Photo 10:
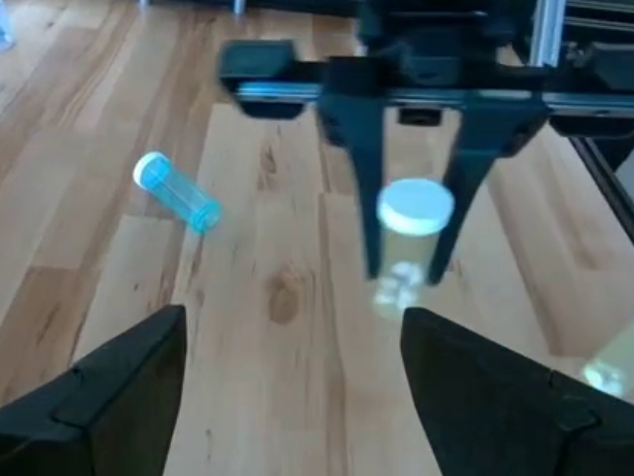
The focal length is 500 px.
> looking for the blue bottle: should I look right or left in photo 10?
left
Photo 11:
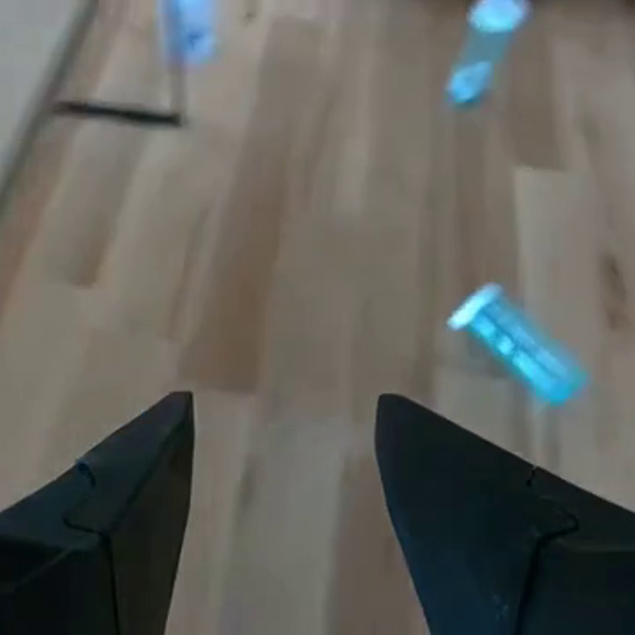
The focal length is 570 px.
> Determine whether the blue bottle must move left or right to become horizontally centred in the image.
left
